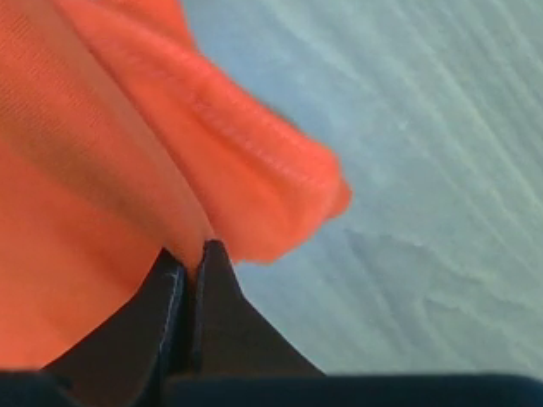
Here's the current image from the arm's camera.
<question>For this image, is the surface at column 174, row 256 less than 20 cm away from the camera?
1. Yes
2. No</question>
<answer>1</answer>
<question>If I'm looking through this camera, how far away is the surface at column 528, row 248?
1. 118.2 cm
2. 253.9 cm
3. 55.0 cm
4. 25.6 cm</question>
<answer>4</answer>
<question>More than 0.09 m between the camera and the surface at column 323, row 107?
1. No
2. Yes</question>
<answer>2</answer>
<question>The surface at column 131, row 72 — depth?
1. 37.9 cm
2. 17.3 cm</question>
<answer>2</answer>
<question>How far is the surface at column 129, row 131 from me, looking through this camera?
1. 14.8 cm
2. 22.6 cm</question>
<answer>1</answer>
